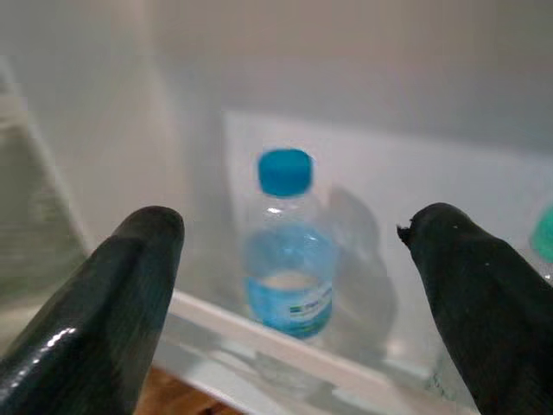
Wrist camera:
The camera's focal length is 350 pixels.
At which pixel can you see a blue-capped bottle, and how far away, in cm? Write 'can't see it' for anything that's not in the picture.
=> column 290, row 258, 19 cm
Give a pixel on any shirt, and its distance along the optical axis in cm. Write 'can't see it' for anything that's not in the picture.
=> can't see it
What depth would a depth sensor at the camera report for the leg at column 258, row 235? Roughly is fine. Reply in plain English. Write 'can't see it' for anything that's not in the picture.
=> can't see it
